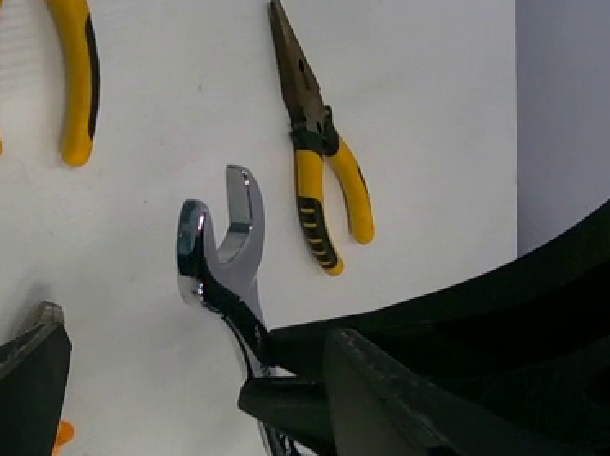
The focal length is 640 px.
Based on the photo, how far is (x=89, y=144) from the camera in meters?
0.24

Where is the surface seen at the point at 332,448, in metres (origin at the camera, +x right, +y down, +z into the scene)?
(0.008, 0.065, 0.188)

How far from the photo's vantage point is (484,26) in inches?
21.51

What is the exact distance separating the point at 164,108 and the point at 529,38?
0.46m

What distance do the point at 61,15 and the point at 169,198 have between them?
97 mm

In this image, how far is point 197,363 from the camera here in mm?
329

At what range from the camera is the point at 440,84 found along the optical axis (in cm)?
50.1

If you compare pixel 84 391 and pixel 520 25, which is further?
pixel 520 25

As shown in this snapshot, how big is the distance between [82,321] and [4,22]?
0.12 m

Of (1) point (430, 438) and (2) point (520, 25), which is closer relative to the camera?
(1) point (430, 438)

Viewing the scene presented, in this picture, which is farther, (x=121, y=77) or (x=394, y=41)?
(x=394, y=41)

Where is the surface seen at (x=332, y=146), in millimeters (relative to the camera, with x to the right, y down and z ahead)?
(15, -47, 378)

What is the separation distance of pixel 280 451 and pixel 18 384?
0.16 metres

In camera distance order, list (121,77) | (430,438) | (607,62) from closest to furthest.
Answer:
1. (430,438)
2. (121,77)
3. (607,62)

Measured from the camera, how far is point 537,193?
27.40 inches

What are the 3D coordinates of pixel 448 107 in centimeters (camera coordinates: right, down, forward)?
(10.9, -9.2, 51.6)

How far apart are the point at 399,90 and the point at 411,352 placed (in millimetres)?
305

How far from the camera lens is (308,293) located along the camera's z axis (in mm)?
399

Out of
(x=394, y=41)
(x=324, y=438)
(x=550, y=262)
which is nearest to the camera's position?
(x=550, y=262)

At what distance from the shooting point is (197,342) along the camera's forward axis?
32.7cm

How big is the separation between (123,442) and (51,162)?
139 millimetres

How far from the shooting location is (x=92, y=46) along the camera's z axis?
243 millimetres

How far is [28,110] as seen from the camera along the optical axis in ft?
0.78
